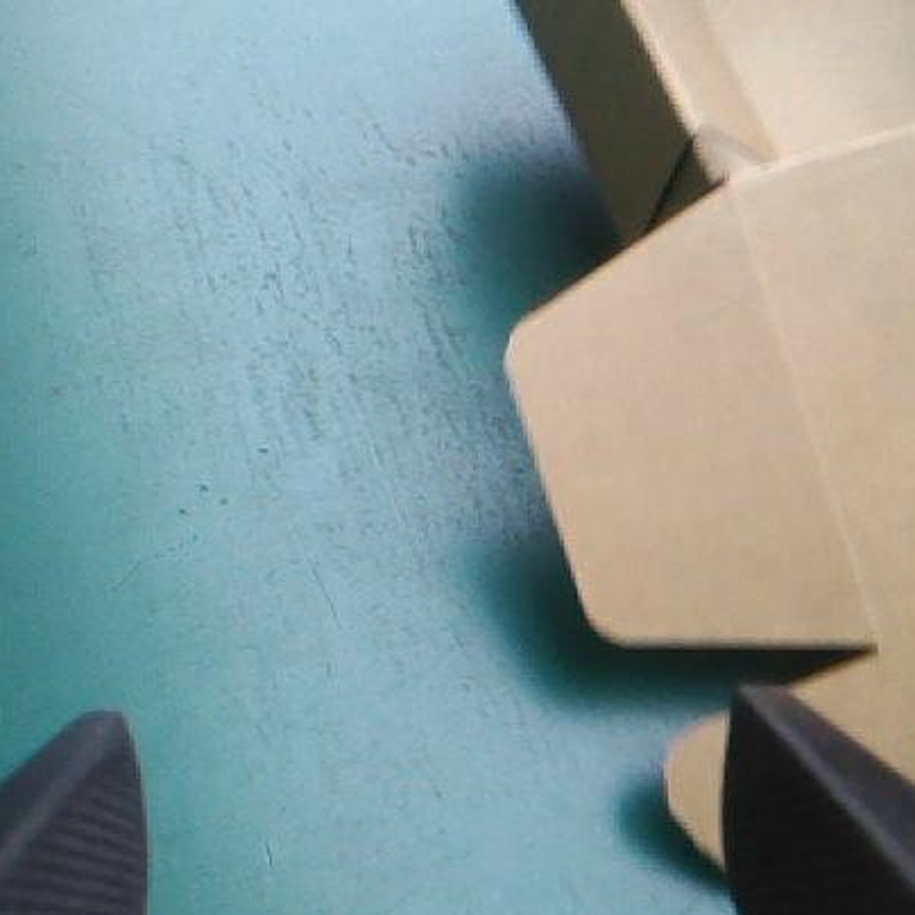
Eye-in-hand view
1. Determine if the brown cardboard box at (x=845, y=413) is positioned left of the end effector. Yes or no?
No.
